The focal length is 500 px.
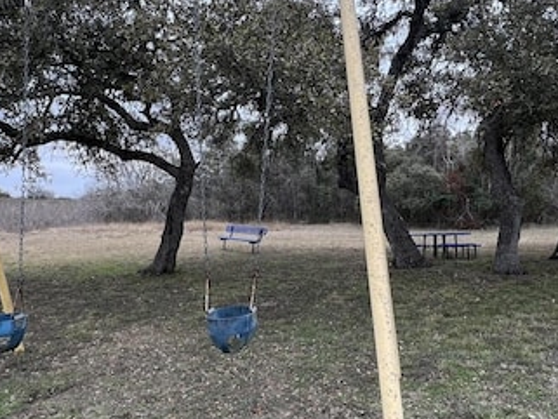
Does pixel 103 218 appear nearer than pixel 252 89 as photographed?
No

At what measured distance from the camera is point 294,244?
45.8 feet

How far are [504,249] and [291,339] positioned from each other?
5.02 meters

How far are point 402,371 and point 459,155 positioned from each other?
17.9 m

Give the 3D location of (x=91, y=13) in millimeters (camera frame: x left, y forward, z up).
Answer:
(1987, 5497, 2074)

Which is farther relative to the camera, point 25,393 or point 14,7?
point 14,7

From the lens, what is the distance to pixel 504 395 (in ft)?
10.7

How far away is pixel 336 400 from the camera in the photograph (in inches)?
128

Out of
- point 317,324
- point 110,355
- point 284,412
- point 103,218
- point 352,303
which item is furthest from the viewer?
point 103,218

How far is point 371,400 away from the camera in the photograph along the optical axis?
3233 mm

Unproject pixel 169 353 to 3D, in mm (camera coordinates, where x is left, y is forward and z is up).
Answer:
(954, 4366, -1273)

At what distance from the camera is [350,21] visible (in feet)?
7.01

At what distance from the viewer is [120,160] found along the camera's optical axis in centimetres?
871

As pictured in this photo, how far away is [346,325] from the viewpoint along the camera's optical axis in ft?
16.7

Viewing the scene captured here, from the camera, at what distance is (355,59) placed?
83.0 inches

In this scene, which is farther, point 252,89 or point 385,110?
point 385,110

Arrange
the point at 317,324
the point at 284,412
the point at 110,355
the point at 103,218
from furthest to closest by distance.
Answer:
the point at 103,218 > the point at 317,324 > the point at 110,355 > the point at 284,412

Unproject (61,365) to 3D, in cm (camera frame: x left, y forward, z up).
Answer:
(177, 409, -129)

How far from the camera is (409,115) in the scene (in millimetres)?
7850

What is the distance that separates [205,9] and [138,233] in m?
13.6

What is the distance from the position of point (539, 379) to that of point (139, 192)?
1978cm

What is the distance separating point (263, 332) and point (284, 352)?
68cm

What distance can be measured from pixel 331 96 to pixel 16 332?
3.49 metres
